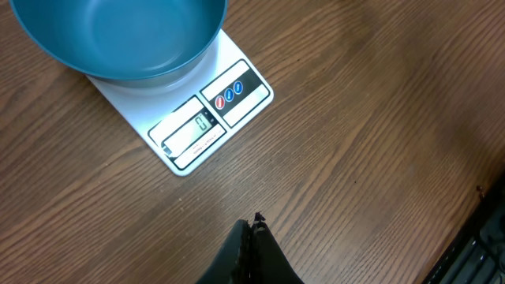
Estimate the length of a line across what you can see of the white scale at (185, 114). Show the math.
Physical span ≈ 15.0 cm
Edges: (135, 129), (233, 43)
Span in the image = √((233 - 135)² + (129 - 43)²) = 130 px
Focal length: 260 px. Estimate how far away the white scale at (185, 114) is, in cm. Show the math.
Depth = focal length × physical span / span in the image = 260 × 15.0 / 130 = 30.0 cm
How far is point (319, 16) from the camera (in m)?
0.366
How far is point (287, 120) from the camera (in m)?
0.329
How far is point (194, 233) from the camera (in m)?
0.283
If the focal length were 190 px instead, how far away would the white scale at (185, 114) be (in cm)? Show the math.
Depth = focal length × physical span / span in the image = 190 × 15.0 / 130 = 21.9 cm
